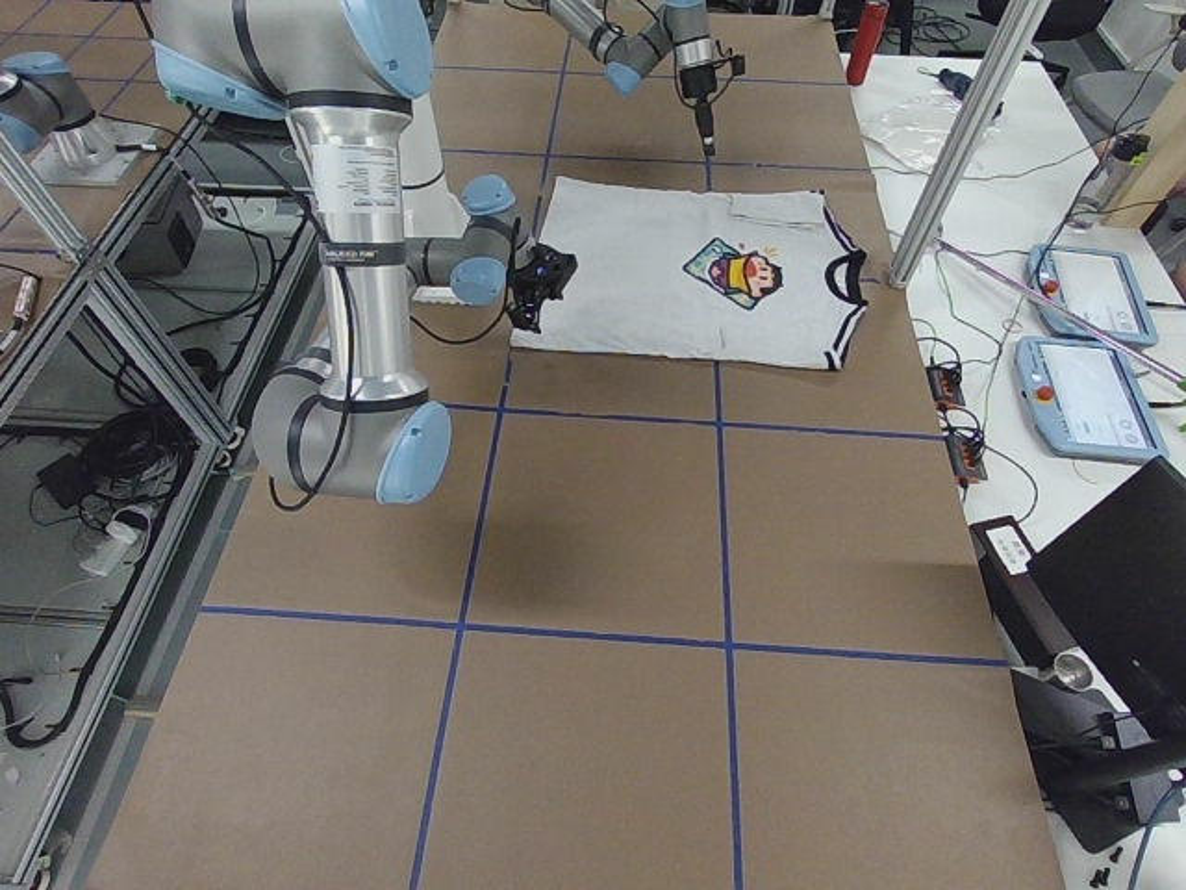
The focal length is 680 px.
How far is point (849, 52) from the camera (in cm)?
207.7
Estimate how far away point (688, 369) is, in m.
1.306
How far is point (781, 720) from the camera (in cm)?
94.6
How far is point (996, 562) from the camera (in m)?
1.119
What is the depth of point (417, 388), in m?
0.744
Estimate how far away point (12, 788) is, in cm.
154.2
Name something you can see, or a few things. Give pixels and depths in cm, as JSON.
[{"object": "aluminium side frame rack", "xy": [136, 349], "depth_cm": 173.1}, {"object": "red cylinder", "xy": [871, 28], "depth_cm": 196.9}, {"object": "black laptop", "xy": [1112, 583], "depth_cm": 87.8}, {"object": "aluminium frame post", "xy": [1016, 28], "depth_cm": 101.5}, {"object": "black monitor stand", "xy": [1092, 757], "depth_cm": 97.5}]
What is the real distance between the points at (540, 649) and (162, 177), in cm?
161.7
